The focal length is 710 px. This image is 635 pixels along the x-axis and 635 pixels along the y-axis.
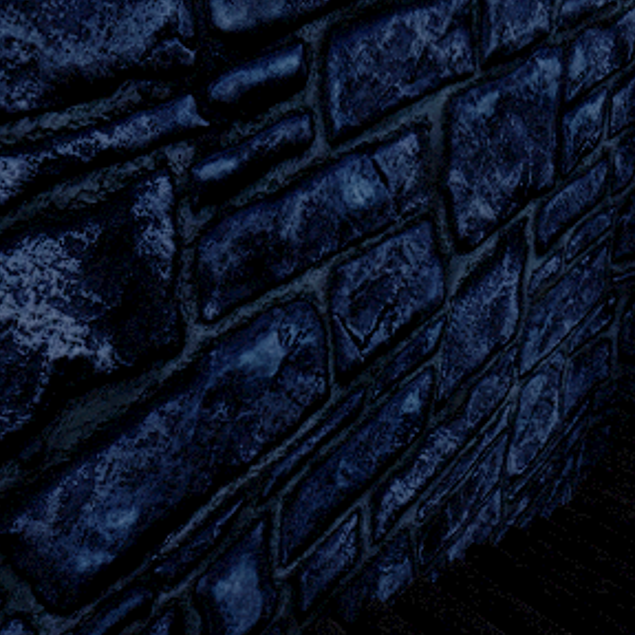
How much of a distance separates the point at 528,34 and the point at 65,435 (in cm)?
262

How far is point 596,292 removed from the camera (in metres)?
5.14

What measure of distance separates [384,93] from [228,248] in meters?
0.86

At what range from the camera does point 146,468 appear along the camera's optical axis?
7.46 feet

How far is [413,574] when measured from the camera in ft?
13.9

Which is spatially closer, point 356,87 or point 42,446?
point 42,446

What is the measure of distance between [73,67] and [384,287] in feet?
5.63

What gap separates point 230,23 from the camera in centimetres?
185

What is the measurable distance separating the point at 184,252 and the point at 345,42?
2.92 ft

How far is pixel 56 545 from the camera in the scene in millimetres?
2104

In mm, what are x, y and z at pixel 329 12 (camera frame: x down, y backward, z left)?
(-981, -2133, -40)

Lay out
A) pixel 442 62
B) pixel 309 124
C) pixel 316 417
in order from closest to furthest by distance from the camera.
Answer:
pixel 309 124
pixel 442 62
pixel 316 417

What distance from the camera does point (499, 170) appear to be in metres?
3.41

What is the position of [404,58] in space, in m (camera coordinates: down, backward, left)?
(-0.97, -2.52, -0.32)

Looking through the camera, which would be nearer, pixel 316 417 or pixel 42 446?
pixel 42 446

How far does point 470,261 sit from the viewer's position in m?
3.50

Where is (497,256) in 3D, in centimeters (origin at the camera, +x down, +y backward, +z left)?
(-34, -371, -91)

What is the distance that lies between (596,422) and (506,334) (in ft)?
7.80

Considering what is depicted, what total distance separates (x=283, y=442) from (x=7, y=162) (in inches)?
63.5

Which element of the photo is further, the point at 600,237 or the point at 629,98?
the point at 600,237

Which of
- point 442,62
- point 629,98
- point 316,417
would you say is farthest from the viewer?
point 629,98

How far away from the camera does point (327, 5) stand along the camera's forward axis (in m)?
2.12

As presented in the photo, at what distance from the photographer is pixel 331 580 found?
3514 mm
